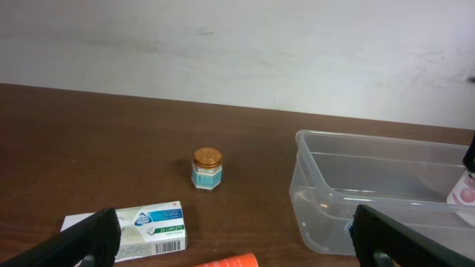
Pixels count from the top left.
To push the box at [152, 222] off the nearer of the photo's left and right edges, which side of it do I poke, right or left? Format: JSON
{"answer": "right"}
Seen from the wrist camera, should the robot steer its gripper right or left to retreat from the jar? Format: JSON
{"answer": "right"}
